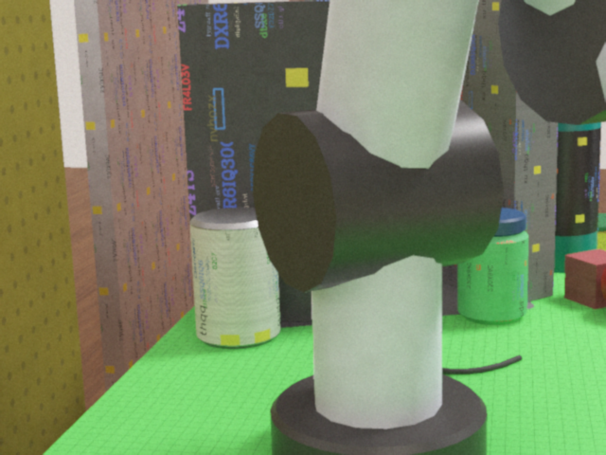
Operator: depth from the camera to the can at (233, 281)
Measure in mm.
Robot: 837 millimetres
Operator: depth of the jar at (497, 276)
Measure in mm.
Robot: 878 millimetres
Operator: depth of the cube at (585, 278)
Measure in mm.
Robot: 935 millimetres
